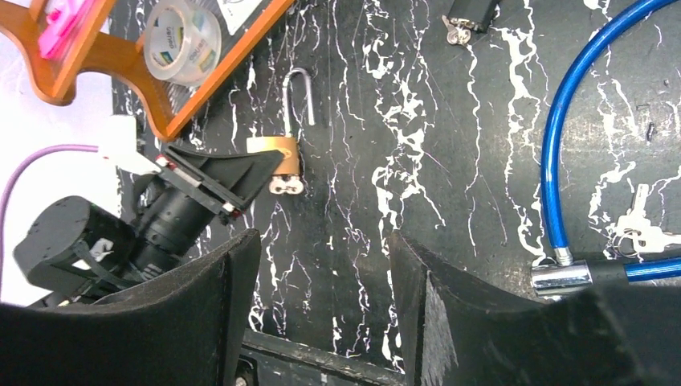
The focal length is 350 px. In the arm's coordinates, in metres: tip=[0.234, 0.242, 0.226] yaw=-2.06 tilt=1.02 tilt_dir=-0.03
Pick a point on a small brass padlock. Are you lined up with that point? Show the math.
Small brass padlock: at (287, 184)
Where the gripper would land if lowered vertically: (462, 213)
Offset right in the picture ≈ -0.195 m
Offset up in the picture ≈ 0.031 m
Picture right, in the arm's axes = (cos(yaw), sin(yaw)) = (cos(-2.06), sin(-2.06)) = (-0.470, -0.883)
Picture up, in the arm's axes = (-sin(yaw), cos(yaw)) = (0.883, -0.470)
Move = offset right * picture right + offset up * picture up = -0.195 * (-0.470, -0.883) + 0.031 * (0.883, -0.470) = (0.119, 0.158) m
Target = tip + move = (0.234, 0.242) + (0.119, 0.158) = (0.353, 0.400) m
Distance to move = sqrt(0.119^2 + 0.158^2) = 0.198 m
Lined up (within 0.02 m)? 0.198 >= 0.02, so no
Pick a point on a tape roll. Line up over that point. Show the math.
Tape roll: at (183, 36)
Where the gripper would land if lowered vertically: (462, 213)
Offset right in the picture ≈ -0.347 m
Offset up in the picture ≈ 0.232 m
Picture right, in the arm's axes = (cos(yaw), sin(yaw)) = (cos(-2.06), sin(-2.06)) = (-0.470, -0.883)
Picture up, in the arm's axes = (-sin(yaw), cos(yaw)) = (0.883, -0.470)
Move = offset right * picture right + offset up * picture up = -0.347 * (-0.470, -0.883) + 0.232 * (0.883, -0.470) = (0.368, 0.197) m
Target = tip + move = (0.234, 0.242) + (0.368, 0.197) = (0.602, 0.439) m
Distance to move = sqrt(0.368^2 + 0.197^2) = 0.417 m
Lined up to begin with (within 0.02 m)? 0.417 >= 0.02, so no
